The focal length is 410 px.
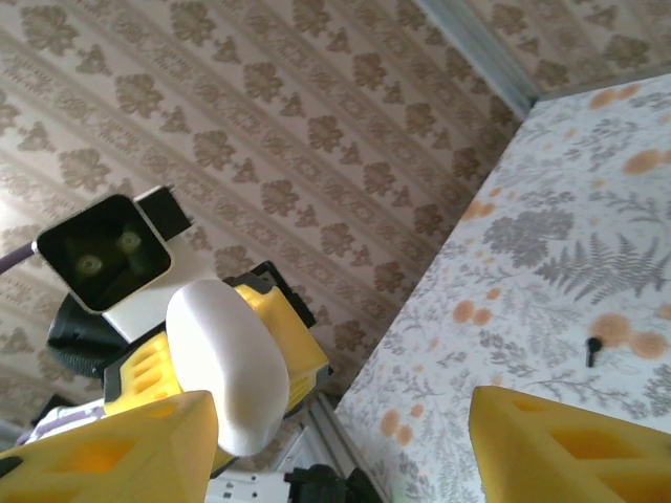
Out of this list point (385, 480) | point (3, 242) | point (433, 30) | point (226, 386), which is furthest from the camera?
point (433, 30)

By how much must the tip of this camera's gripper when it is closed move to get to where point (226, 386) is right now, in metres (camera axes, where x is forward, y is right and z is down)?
(0.001, -0.027, -0.004)

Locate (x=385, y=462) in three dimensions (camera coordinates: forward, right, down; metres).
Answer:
(0.579, 0.067, 0.301)

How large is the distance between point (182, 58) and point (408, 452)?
678 millimetres

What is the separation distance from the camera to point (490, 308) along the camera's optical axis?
1.925 ft

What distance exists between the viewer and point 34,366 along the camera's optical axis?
642mm

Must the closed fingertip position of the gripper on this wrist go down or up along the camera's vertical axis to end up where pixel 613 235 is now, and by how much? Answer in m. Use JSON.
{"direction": "up", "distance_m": 0.055}

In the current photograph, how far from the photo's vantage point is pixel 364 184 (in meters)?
0.778

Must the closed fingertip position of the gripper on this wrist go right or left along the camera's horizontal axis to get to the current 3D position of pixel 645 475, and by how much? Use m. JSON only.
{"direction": "right", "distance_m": 0.043}

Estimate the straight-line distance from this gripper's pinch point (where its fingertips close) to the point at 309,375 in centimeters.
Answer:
4.6

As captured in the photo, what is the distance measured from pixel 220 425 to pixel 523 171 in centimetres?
71.7

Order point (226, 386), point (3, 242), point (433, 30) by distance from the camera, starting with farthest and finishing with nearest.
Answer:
point (433, 30) > point (3, 242) > point (226, 386)

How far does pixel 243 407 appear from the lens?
0.096m

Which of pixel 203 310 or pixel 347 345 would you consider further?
pixel 347 345

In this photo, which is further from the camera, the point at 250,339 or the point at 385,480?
the point at 385,480

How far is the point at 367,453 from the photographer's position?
619 millimetres

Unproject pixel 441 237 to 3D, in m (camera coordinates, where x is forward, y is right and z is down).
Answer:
(0.852, 0.215, -0.029)

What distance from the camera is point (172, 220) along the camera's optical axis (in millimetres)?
194

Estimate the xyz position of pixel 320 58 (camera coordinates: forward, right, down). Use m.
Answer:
(0.710, -0.032, -0.336)

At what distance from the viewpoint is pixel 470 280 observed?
65.6 centimetres

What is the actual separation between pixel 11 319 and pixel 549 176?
2.840 ft

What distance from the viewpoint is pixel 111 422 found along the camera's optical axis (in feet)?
0.244

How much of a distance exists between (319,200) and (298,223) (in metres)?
0.057

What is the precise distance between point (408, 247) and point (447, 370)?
0.302 meters

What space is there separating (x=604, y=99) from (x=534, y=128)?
0.124 metres

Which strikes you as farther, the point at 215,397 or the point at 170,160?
the point at 170,160

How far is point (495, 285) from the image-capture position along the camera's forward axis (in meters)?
0.605
